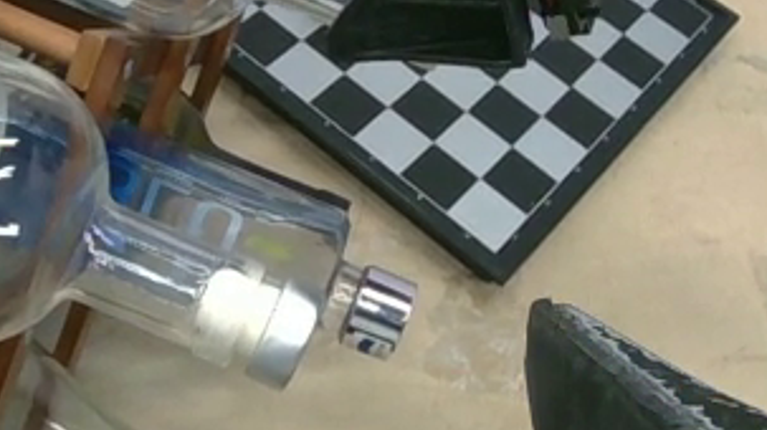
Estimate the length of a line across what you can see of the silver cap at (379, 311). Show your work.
True span: about 3.2 cm
Edge pixels: (365, 351), (392, 275)
Span in the image = sqrt((392 - 365)^2 + (351 - 275)^2) = 81 px
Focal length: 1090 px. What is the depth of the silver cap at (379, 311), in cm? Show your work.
Distance from the camera = focal length * true span / span in the image = 1090 * 3.2 / 81 = 43.1 cm
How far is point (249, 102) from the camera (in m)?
0.677
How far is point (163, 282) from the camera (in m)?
0.322
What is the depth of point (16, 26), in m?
0.385
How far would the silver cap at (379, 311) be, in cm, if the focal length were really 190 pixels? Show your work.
Distance from the camera = focal length * true span / span in the image = 190 * 3.2 / 81 = 7.5 cm
